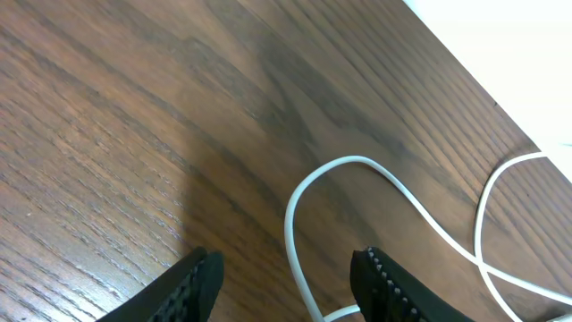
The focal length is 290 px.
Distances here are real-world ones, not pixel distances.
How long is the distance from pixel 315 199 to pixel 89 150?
3.94 inches

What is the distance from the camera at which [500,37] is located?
154 mm

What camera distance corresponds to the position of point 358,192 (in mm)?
150

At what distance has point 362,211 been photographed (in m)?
0.150

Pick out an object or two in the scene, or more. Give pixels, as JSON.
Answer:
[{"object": "white cable", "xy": [357, 159]}]

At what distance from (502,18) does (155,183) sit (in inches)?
7.33

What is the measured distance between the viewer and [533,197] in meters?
0.187

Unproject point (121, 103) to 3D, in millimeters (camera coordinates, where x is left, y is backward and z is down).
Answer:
(71, -123, -25)

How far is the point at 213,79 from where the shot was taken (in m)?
0.136

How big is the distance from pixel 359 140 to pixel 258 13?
0.273 feet

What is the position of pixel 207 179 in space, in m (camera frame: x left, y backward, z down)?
(0.036, -0.129, 0.008)

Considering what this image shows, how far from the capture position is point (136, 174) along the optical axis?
0.397 feet

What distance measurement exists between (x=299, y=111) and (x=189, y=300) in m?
0.098

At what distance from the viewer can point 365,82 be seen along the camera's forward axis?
0.160 m

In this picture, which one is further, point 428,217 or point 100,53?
point 428,217

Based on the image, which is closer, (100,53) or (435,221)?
(100,53)

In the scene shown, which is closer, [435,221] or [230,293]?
[230,293]

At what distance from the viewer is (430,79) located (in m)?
0.174
